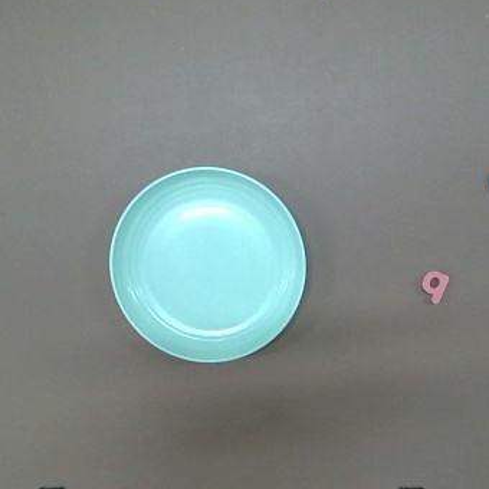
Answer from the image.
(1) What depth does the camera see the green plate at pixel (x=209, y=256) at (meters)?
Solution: Somewhere near 0.58 meters.
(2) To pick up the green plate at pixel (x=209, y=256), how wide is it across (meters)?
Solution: About 0.20 meters, judging by the image.
